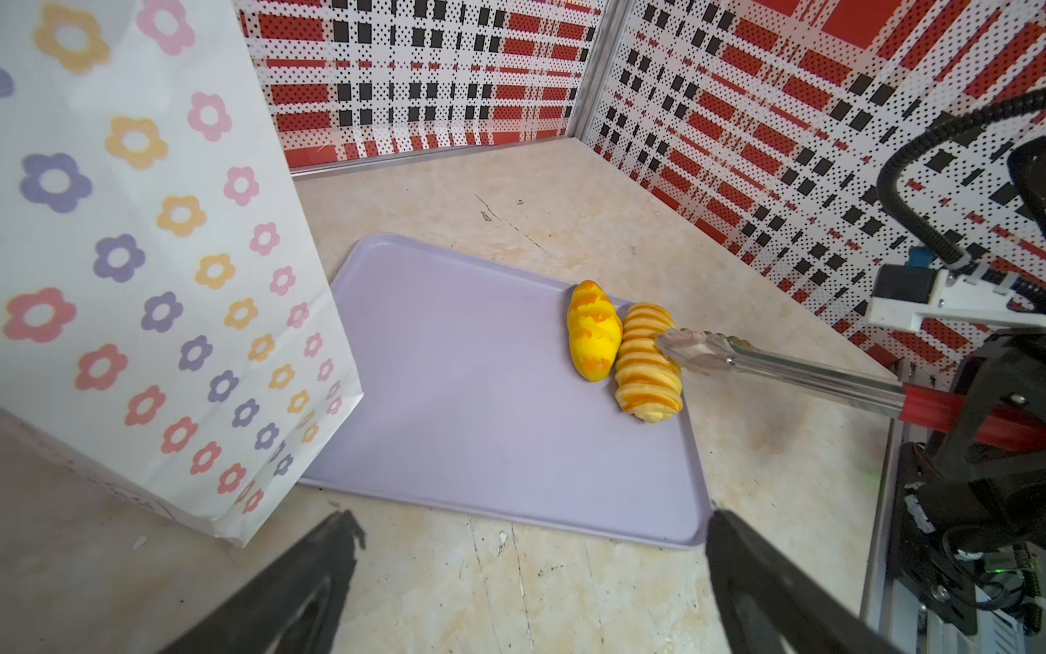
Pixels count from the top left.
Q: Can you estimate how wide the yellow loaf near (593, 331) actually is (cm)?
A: 5.9 centimeters
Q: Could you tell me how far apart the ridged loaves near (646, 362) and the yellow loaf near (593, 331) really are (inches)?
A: 2.4 inches
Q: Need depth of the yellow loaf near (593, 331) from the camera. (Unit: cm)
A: 38.7 centimeters
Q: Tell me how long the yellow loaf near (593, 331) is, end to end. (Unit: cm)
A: 11.6 centimeters
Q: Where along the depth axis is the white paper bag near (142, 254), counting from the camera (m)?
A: 0.117 meters
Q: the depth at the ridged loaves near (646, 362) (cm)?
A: 37.5 centimeters
